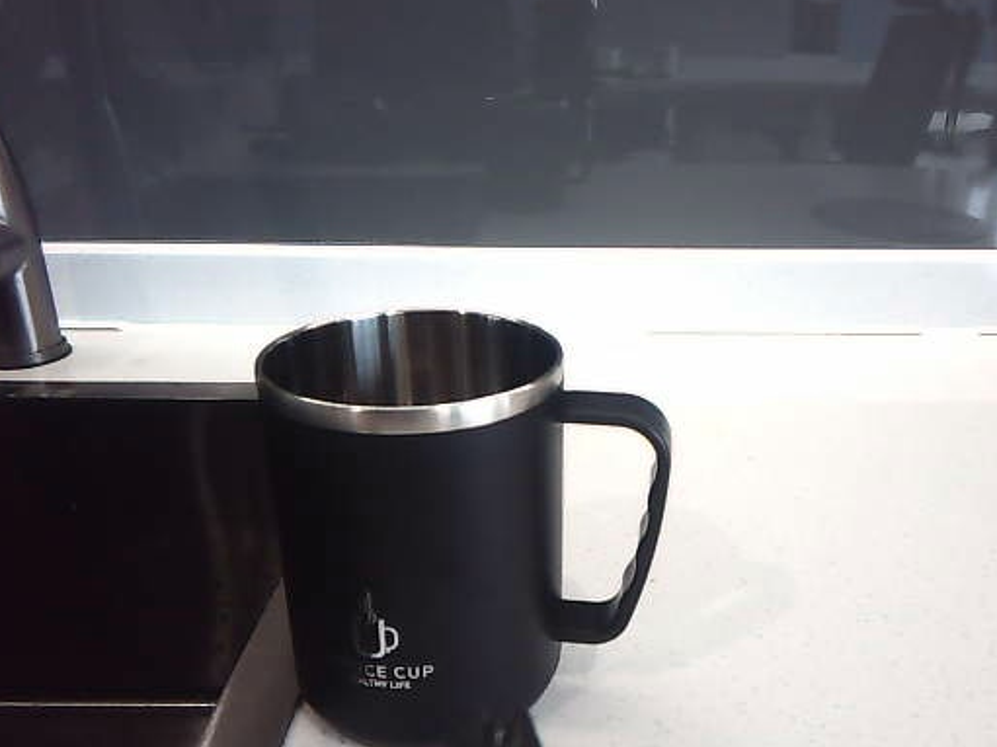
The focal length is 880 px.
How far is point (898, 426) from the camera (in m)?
0.483
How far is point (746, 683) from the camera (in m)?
0.287
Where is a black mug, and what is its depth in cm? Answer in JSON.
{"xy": [420, 545], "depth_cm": 22.4}
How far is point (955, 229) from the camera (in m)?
0.624
